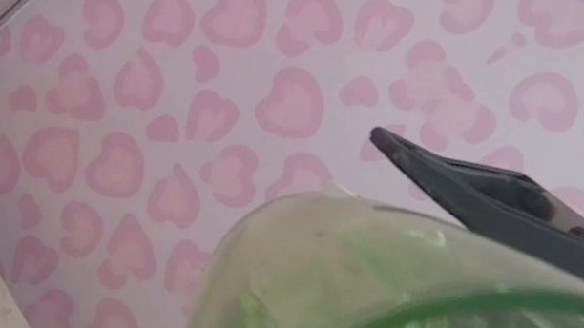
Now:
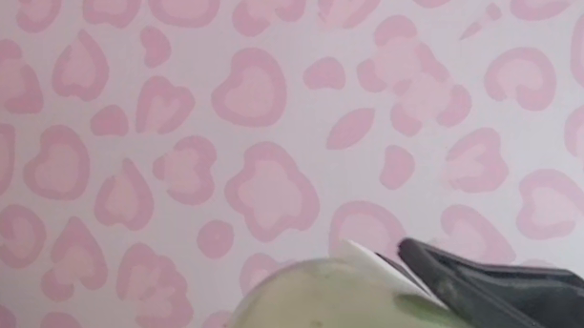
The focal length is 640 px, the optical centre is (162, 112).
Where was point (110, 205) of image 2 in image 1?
[161, 204]
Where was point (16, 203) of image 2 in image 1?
[78, 199]
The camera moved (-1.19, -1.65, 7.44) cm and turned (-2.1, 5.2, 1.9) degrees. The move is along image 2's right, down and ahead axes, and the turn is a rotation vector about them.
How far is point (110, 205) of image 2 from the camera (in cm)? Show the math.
Same point in image 1: (161, 204)
Lens distortion: small, but non-square pixels can throw off triangulation
Depth ≈ 64.1 cm
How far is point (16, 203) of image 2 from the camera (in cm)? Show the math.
Same point in image 1: (78, 199)
Lens distortion: small, but non-square pixels can throw off triangulation
Depth ≈ 65.8 cm
